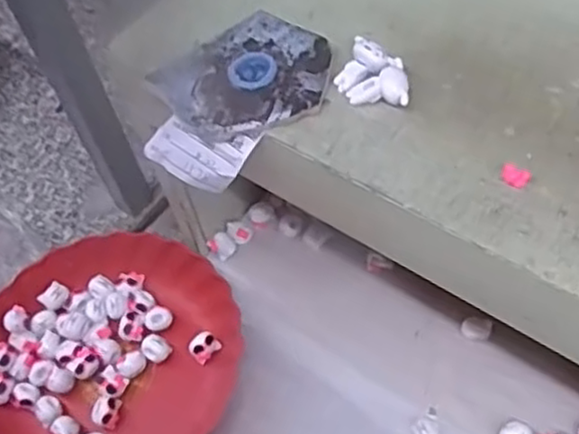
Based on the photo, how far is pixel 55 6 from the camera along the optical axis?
548 millimetres

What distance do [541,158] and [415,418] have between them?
29.1 cm

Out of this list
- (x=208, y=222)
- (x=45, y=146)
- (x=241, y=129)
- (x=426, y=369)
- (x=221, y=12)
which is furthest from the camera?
(x=45, y=146)

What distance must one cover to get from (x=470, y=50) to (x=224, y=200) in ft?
1.050

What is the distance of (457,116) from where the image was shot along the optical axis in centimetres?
41.4

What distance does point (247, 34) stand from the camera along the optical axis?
461mm

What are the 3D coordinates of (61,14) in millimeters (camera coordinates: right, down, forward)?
(-177, -157, 554)

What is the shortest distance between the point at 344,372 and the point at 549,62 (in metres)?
0.324

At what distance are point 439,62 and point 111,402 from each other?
41.1 cm

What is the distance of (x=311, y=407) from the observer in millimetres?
616

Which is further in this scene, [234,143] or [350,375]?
[350,375]

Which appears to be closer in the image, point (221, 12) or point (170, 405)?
point (221, 12)

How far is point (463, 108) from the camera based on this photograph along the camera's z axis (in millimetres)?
417

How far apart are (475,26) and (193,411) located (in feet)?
1.320

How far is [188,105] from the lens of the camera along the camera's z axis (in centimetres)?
43.5

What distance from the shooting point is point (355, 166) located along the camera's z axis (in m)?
0.406

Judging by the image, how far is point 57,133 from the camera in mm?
834

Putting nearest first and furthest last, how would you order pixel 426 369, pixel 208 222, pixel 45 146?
pixel 426 369 → pixel 208 222 → pixel 45 146

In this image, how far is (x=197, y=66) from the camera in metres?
0.454

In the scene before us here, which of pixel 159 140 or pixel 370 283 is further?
pixel 370 283

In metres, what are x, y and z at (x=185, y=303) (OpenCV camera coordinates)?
(-0.102, 0.085, 0.685)

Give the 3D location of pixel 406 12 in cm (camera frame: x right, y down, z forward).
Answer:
(7.9, -13.8, 47.3)

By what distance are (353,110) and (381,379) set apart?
287mm
